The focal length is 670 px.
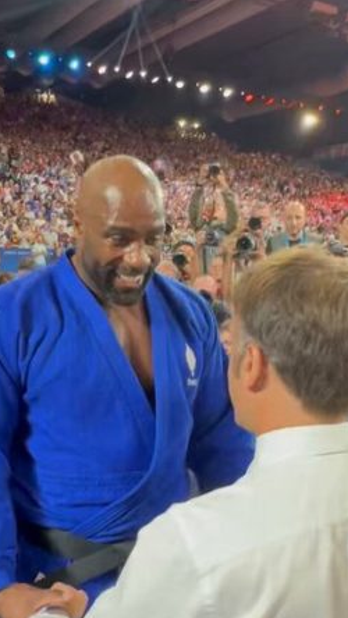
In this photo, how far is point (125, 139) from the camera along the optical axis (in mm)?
22519

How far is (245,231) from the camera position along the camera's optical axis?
5.45 m

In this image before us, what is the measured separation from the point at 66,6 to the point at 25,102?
255 inches

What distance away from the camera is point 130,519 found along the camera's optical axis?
139 cm

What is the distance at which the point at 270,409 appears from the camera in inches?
35.5

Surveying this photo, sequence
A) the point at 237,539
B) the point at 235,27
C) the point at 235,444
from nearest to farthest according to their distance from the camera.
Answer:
1. the point at 237,539
2. the point at 235,444
3. the point at 235,27

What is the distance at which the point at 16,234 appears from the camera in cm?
1264

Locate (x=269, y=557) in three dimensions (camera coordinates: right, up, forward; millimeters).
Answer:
(114, -299, 783)

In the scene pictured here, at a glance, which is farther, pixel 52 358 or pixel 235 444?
pixel 235 444

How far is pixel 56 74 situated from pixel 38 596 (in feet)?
71.7

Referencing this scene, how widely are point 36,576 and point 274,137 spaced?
26675mm

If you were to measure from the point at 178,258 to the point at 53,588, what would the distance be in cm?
468

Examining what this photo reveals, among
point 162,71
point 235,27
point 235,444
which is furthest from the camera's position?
point 162,71

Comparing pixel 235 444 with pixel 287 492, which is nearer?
pixel 287 492

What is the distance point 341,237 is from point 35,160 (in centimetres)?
1405

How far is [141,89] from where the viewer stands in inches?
920

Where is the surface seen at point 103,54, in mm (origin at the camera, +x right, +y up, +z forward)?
(-2061, 7283, 19791)

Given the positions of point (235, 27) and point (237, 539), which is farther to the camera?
point (235, 27)

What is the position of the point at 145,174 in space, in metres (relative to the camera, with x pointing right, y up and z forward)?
(-0.06, 0.28, 1.45)

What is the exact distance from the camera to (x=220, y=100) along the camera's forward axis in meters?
25.2

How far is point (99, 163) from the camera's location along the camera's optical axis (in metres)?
1.45

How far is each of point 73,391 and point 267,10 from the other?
15225 mm

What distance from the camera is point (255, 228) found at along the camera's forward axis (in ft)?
18.8
